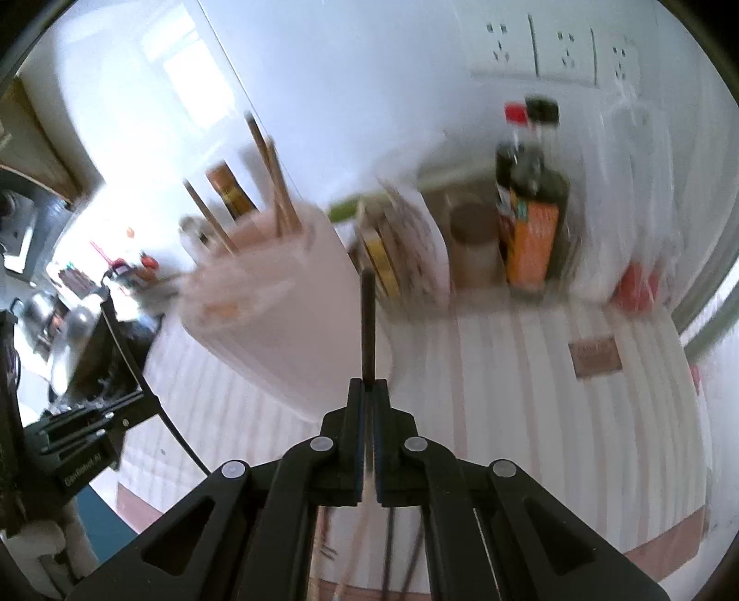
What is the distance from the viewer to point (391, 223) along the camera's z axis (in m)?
0.305

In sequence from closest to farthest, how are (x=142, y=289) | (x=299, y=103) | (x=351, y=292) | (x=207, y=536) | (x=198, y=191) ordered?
(x=207, y=536) → (x=351, y=292) → (x=299, y=103) → (x=198, y=191) → (x=142, y=289)

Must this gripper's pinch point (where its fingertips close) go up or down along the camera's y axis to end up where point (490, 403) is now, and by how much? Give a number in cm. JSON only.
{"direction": "down", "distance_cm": 5.9}

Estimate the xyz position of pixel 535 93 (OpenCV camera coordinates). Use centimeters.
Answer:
(19.6, -26.1, 22.0)

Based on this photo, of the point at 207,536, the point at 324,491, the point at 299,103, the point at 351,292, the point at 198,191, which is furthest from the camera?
the point at 198,191

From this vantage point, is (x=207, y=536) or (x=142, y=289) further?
(x=142, y=289)

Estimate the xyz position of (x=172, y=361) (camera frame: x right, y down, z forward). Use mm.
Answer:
(-388, 92, 464)

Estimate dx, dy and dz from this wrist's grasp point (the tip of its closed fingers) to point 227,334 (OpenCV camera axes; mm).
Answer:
(-93, -23, 41)

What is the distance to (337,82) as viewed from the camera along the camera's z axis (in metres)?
0.248

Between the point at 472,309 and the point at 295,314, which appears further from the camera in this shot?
the point at 472,309

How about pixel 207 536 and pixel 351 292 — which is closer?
pixel 207 536

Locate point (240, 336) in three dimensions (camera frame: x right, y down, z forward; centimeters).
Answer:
(-8.4, 1.4, 17.3)

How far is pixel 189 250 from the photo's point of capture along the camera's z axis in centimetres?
38.0

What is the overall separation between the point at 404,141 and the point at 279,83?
173 mm

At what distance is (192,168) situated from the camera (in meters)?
0.338

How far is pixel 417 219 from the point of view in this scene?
0.239m

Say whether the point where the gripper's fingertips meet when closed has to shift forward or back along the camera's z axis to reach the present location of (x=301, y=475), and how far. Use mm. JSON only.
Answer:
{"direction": "back", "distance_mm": 65}

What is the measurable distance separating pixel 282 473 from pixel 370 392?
0.206 feet

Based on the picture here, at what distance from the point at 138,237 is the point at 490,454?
0.721 meters

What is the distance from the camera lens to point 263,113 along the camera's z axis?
0.277m

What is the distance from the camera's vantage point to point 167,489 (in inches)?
12.16

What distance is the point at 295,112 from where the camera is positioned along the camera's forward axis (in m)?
0.280

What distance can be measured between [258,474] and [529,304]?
1.165 feet

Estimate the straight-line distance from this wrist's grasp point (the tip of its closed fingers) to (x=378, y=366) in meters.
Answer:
0.167

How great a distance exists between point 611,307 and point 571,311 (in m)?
0.070

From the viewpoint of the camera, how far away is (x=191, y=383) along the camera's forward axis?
1.369ft

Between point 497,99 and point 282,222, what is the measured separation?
0.930 feet
